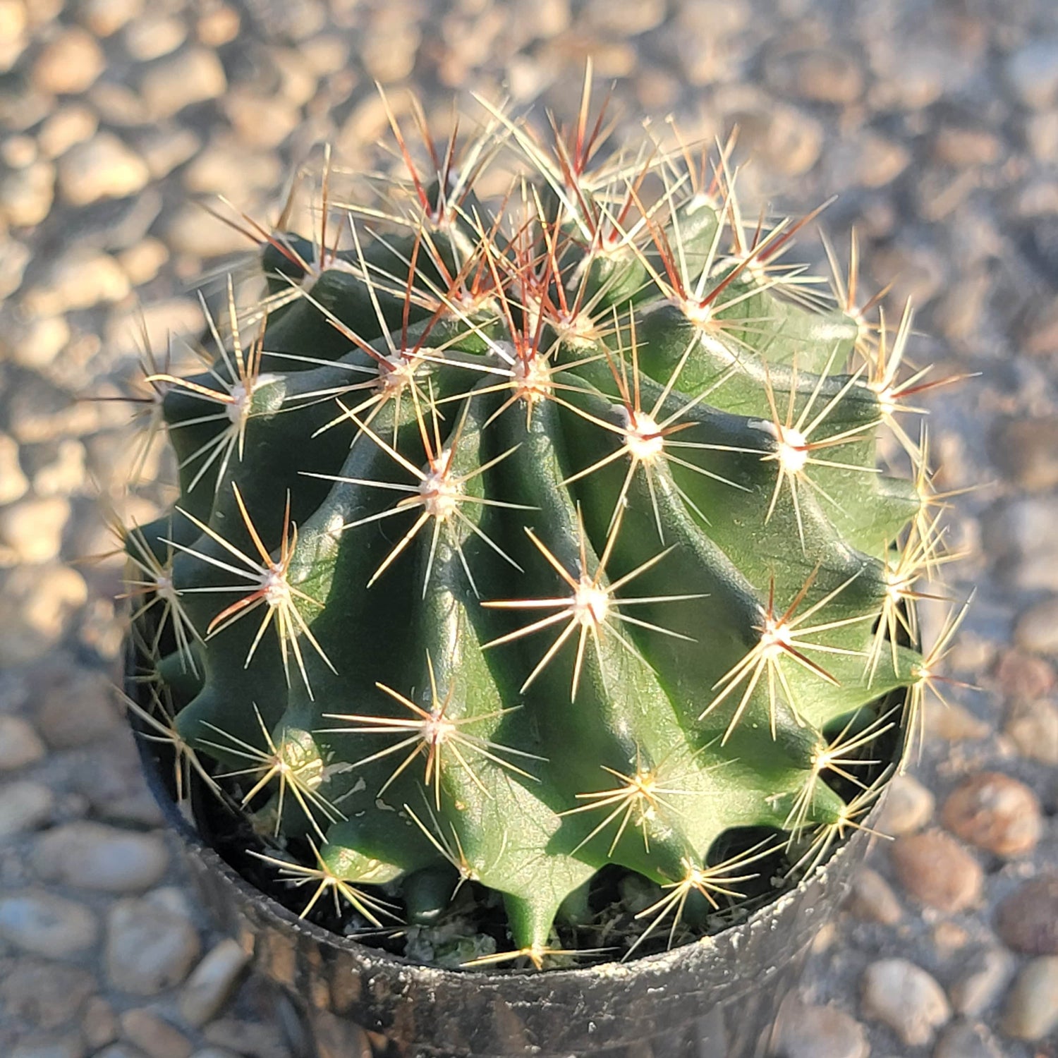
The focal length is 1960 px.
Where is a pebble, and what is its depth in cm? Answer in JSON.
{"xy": [101, 857], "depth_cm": 24.5}
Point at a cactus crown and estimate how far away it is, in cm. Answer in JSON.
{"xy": [537, 558], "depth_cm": 16.8}
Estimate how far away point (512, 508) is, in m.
0.171
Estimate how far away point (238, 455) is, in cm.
17.8
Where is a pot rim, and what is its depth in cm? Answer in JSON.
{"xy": [484, 975], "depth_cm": 17.7}
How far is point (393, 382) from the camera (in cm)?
17.0
